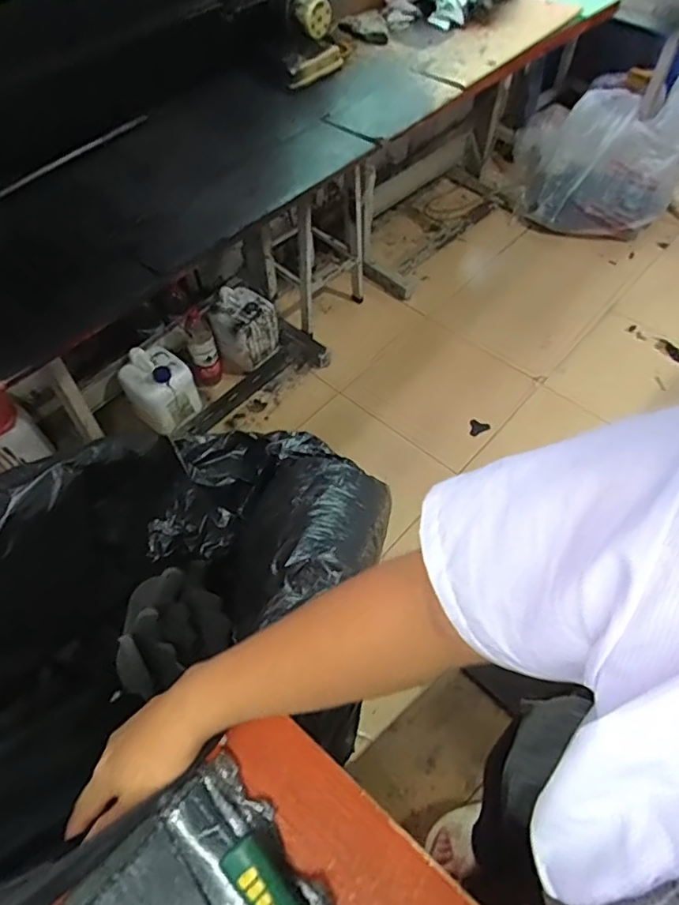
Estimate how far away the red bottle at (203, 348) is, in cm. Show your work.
Edges: (191, 310), (213, 386)
Physical span ≈ 26.1 cm
Span in pixels = √((213 − 191)² + (386 − 310)²) = 79 px
Focal length ≈ 570 px
Distance from the camera = focal length × physical span / span in pixels = 570 × 26.1 / 79 = 188.3 cm
